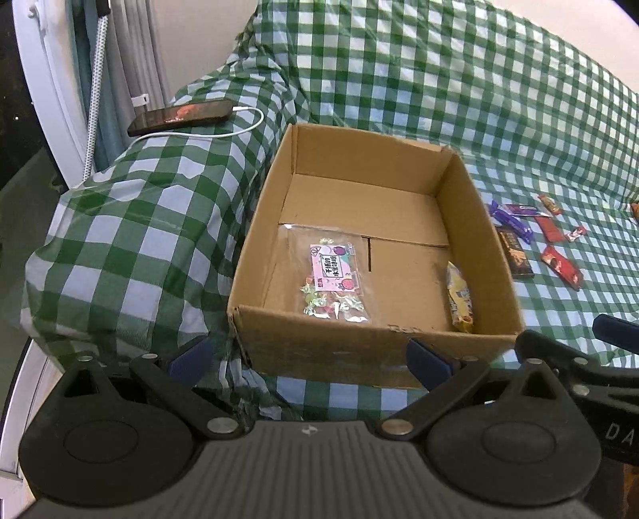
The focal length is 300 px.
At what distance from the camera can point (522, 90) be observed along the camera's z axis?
510mm

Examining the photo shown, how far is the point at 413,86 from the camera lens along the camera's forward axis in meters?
0.567

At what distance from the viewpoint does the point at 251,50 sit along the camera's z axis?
0.543 meters

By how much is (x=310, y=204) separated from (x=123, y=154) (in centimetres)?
28.9

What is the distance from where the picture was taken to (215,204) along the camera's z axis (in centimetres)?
31.0

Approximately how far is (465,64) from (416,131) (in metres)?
0.221

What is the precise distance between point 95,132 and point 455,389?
788 mm

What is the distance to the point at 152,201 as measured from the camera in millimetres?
262

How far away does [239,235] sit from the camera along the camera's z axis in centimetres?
39.8

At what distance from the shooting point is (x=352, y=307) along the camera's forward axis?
33.9 cm

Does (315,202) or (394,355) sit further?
(315,202)

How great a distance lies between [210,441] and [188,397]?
1.9cm

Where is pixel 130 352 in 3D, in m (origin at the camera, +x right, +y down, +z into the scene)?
(-0.158, 0.075, 0.217)

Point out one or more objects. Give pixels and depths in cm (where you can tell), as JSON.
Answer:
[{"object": "yellow snack packet", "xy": [459, 300], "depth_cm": 33.5}, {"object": "open cardboard box", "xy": [476, 246], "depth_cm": 34.4}, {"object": "phone", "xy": [182, 116], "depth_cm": 35.9}, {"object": "dark chocolate bar", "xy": [515, 254], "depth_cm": 44.0}, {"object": "white charging cable", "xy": [209, 136]}]

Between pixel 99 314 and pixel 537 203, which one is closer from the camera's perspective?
pixel 99 314

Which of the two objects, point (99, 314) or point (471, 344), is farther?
point (471, 344)

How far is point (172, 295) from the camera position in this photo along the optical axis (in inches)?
9.63

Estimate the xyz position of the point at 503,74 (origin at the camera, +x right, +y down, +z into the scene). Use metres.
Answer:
(0.472, -0.474, 0.499)
